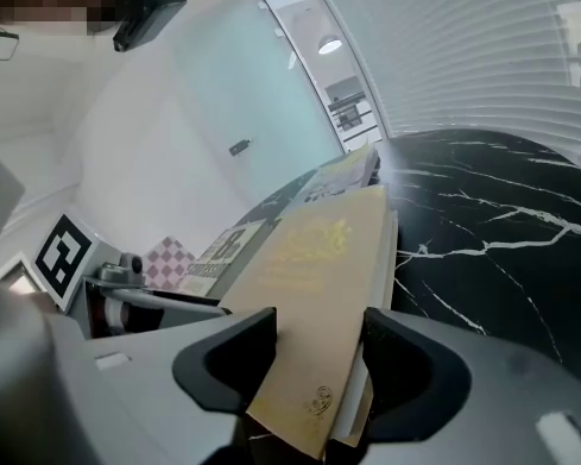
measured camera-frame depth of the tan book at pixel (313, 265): 5 inches
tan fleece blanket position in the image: can't see any tan fleece blanket
